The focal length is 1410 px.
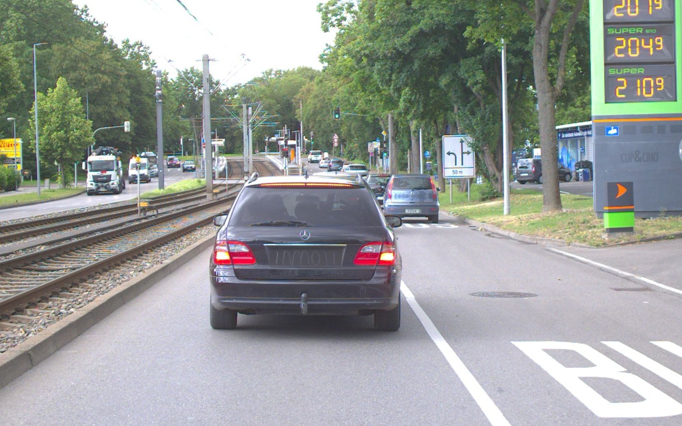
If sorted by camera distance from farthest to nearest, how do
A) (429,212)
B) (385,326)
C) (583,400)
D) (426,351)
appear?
(429,212)
(385,326)
(426,351)
(583,400)

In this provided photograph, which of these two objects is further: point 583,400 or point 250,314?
point 250,314

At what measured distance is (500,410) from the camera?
901 cm

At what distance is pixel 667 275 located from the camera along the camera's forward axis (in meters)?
20.6

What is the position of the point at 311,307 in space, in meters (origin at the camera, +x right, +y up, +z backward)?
(-0.25, -0.80, -12.02)

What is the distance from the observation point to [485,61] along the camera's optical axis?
164 feet

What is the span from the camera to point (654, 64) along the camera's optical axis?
3122cm

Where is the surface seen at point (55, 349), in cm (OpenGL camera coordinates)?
(-227, -108, -1121)

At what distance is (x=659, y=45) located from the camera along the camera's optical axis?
3113 centimetres

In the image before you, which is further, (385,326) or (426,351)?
(385,326)

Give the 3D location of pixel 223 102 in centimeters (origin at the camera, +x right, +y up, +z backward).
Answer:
(-606, 568, -7280)

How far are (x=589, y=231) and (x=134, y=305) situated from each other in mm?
15828

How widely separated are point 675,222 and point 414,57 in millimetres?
24144

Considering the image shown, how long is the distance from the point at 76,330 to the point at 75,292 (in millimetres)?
4729

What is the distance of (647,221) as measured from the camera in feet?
92.4

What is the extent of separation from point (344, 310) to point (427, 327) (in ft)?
6.32

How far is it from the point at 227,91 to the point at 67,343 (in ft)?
202

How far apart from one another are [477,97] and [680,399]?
4355 cm

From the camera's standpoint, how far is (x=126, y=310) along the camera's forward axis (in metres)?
15.0

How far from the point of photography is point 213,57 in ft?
237

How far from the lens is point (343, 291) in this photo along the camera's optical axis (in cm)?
1206

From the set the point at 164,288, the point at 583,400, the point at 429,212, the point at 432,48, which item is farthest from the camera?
the point at 432,48

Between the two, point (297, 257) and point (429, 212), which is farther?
point (429, 212)
